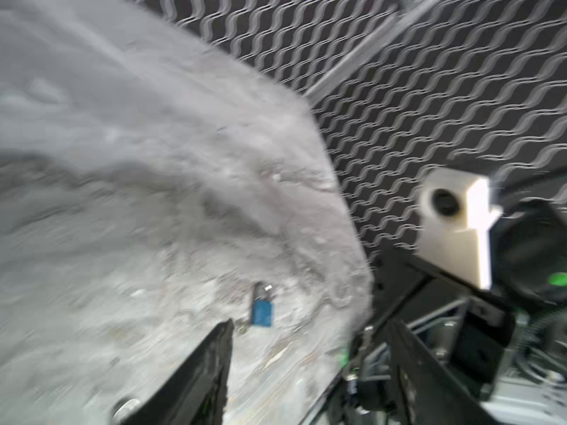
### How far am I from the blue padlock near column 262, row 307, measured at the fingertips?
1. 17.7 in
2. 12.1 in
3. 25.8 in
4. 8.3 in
2.

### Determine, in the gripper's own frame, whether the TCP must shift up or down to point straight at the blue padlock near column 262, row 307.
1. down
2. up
1.

